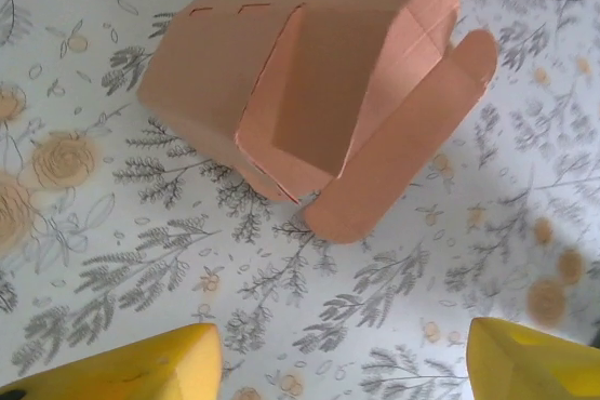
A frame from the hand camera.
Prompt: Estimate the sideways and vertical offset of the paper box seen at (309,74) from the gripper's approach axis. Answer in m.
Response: Left 0.010 m and up 0.048 m.

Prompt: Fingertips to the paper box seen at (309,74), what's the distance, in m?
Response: Approx. 0.075 m.

